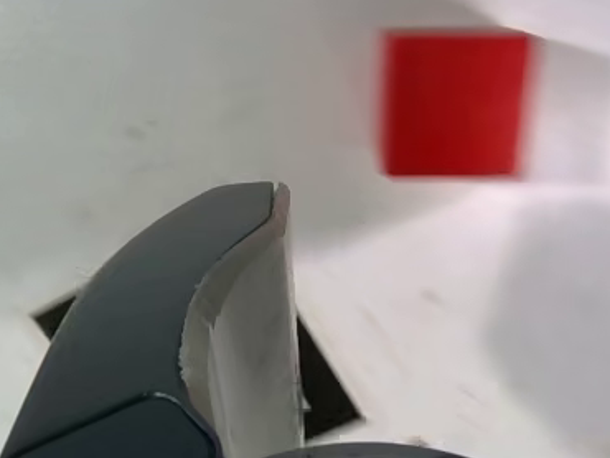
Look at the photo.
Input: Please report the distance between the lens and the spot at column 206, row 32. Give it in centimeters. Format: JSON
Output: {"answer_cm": 21.6}
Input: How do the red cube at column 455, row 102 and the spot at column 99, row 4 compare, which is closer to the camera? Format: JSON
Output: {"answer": "red cube at column 455, row 102"}
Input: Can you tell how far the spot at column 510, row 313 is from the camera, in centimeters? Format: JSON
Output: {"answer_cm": 24.7}
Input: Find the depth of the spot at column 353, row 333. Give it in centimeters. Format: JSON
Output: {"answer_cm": 25.2}
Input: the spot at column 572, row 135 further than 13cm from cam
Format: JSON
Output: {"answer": true}
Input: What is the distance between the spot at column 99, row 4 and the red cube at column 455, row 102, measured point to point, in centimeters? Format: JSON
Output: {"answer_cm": 12.2}
